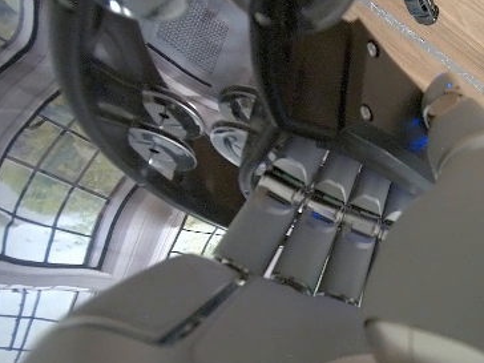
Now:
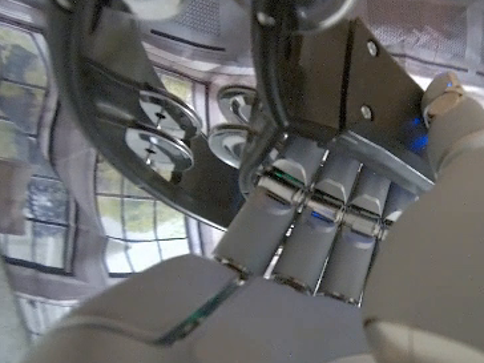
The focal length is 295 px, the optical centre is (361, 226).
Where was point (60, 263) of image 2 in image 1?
out of view
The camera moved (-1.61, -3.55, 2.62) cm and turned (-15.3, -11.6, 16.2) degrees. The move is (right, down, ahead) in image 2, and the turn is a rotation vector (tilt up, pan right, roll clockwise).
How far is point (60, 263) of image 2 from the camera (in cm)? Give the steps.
Same point in image 1: out of view, so can't triangulate
Depth: about 54.7 cm
